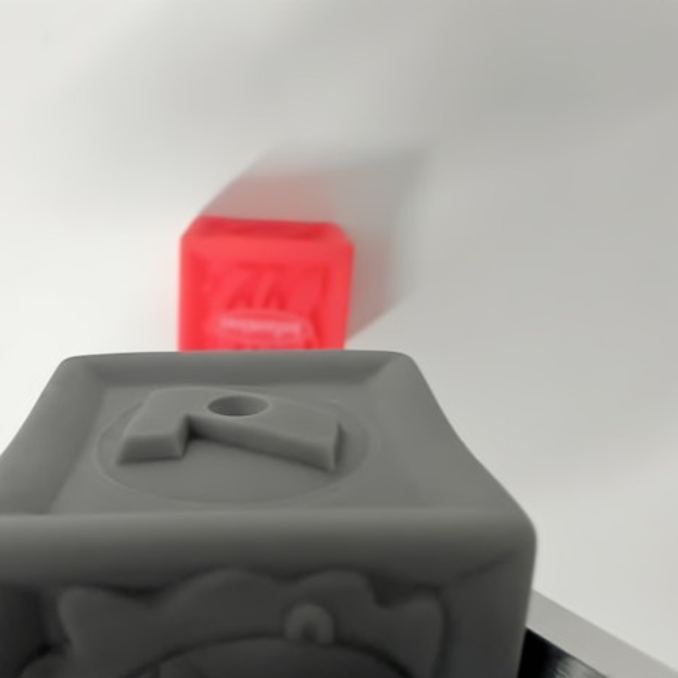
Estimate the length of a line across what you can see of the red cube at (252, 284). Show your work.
True size ≈ 5.3 cm
Edges: (180, 283), (349, 286)
Size in pixels = √((349 - 180)² + (286 - 283)²) = 169 px
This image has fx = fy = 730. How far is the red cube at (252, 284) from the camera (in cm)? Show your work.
Distance from the camera = focal length × true size / size in pixels = 730 × 5.3 / 169 = 22.9 cm
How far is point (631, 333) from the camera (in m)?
0.285
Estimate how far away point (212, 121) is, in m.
0.264
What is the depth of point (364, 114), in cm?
26.2
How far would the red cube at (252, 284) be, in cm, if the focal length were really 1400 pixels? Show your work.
Distance from the camera = focal length × true size / size in pixels = 1400 × 5.3 / 169 = 43.9 cm
